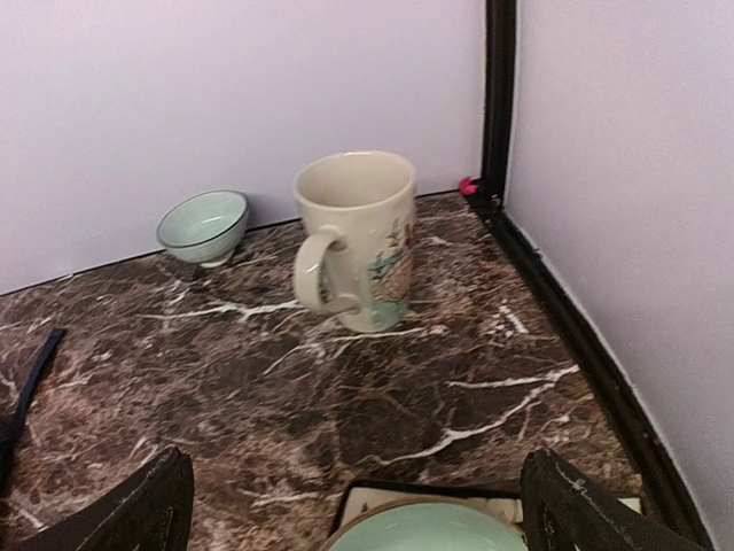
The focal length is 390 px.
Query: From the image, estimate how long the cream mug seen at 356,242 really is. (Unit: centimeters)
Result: 16 centimeters
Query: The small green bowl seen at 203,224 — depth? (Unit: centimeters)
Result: 46 centimeters
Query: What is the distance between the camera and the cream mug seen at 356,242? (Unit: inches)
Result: 11 inches
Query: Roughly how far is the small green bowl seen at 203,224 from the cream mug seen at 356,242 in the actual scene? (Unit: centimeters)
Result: 26 centimeters
